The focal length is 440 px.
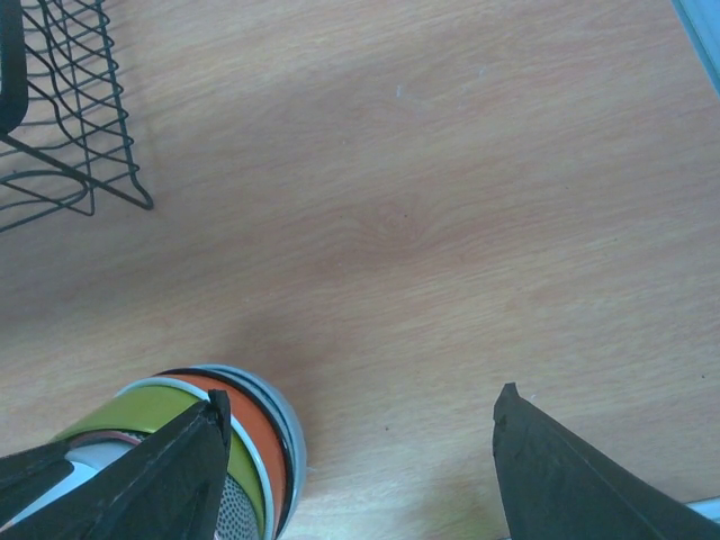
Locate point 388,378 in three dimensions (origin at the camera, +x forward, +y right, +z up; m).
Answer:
(0.311, 0.022, -0.079)

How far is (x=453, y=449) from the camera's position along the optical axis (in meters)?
0.29

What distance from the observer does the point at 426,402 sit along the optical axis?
304mm

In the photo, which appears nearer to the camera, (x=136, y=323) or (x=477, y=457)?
(x=477, y=457)

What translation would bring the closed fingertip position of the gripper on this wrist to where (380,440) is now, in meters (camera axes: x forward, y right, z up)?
(0.208, 0.016, -0.086)

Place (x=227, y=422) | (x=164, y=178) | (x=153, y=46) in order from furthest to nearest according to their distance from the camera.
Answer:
1. (x=153, y=46)
2. (x=164, y=178)
3. (x=227, y=422)

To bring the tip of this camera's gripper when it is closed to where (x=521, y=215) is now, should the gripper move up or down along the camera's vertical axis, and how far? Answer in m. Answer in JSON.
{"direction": "up", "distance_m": 0.071}

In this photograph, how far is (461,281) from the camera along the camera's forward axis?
31.7cm

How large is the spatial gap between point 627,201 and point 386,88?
0.20 meters

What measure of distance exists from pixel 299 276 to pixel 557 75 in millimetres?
251

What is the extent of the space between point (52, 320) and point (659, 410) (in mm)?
458

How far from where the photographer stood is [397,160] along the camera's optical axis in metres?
0.34

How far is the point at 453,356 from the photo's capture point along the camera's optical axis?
30.7 centimetres

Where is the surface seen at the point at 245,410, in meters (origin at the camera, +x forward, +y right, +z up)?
(0.225, -0.057, -0.073)

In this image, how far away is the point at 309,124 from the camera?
365 mm

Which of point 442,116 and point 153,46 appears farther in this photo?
point 153,46

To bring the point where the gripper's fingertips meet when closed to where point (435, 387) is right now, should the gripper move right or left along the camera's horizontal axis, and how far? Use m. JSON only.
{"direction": "right", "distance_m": 0.054}

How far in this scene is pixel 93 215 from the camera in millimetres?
380

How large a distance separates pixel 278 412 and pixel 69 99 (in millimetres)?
368

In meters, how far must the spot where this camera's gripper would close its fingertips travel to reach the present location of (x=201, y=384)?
0.15

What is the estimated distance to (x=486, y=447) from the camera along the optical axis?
0.29m

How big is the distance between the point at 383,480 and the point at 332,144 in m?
0.25

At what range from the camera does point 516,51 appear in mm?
349

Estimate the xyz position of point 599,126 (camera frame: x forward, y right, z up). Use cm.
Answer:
(32.5, 17.9, 10.4)

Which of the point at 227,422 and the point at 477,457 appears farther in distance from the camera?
the point at 477,457

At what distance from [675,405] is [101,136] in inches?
19.46

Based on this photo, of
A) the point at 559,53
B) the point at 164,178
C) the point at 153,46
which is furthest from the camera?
the point at 153,46
